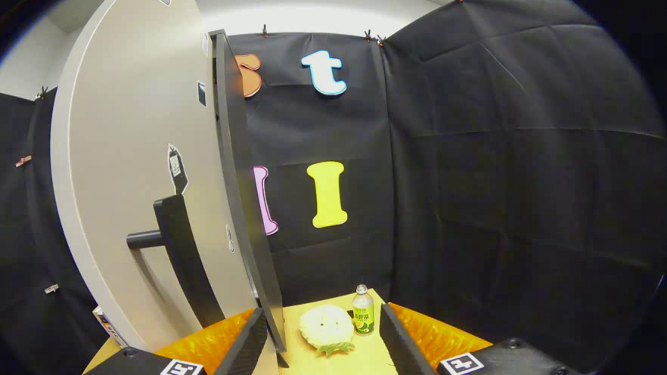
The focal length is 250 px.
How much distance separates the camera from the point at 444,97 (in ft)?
2.610

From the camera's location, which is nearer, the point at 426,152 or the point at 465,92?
the point at 465,92

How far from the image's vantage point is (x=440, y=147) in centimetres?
86.6

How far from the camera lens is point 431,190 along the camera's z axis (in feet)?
3.114

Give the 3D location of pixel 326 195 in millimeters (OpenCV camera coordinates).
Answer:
(-30, 38, 1037)

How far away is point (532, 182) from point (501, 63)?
0.409 m

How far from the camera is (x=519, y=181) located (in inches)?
22.46

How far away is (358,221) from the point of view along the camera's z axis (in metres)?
1.090

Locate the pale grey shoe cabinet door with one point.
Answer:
(132,174)

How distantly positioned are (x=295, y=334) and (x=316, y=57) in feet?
4.099

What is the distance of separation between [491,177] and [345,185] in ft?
1.961

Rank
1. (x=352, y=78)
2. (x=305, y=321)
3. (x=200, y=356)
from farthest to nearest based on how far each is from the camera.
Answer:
(x=352, y=78) > (x=305, y=321) > (x=200, y=356)

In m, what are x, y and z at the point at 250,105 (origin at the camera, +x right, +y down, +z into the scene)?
(-0.327, -0.386, 0.914)

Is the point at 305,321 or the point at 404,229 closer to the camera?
the point at 305,321

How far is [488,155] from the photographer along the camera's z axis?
668 mm

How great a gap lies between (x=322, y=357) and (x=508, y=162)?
832mm

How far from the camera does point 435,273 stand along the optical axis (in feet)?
3.114

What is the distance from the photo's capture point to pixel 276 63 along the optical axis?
0.932 meters
